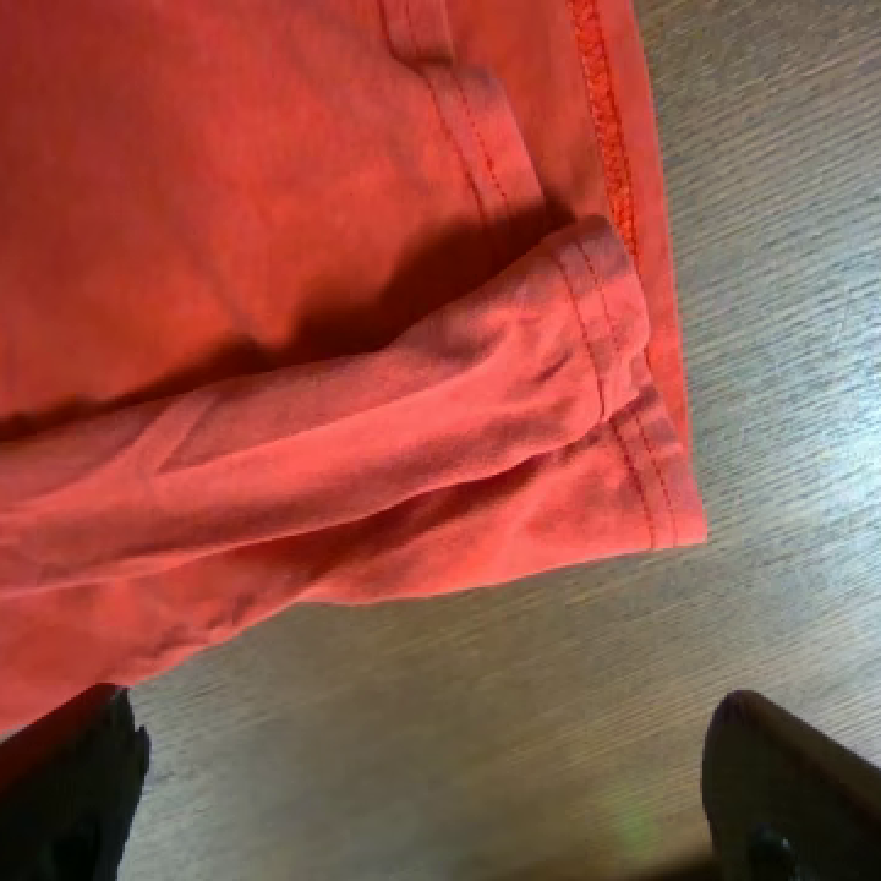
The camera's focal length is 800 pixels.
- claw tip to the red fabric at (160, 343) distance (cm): 15
